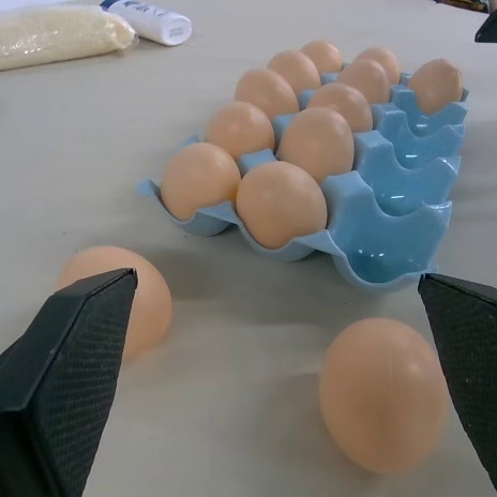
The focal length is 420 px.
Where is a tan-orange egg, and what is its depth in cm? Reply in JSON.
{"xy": [317, 141], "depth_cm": 21.4}
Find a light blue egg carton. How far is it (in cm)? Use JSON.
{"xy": [389, 236], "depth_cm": 20.1}
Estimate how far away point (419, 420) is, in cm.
11.9
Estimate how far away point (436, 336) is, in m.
0.095
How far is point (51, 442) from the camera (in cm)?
6.1
